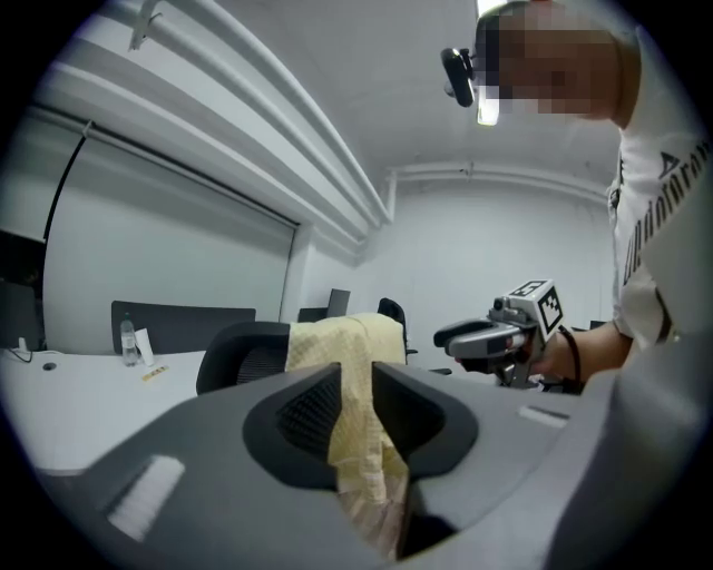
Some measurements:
The picture puts the spot at <476, 305> at a depth of 1.7 m.
From where the picture was taken, the spot at <330, 253> is about 1.8 m away.
The z-distance from the camera to the spot at <447, 246> is 1.9 m.
The distance from the camera to the spot at <411, 276> is 2.0 m.
From the viewpoint of this photo, the spot at <423, 302> is 1.9 m away.
Seen from the camera, the spot at <371, 257> lies at a depth of 2.3 m.
The z-distance from the camera to the spot at <474, 149> is 1.6 m.
The distance separating the spot at <474, 149> and the spot at <447, 246> is roughly 1.4 m.
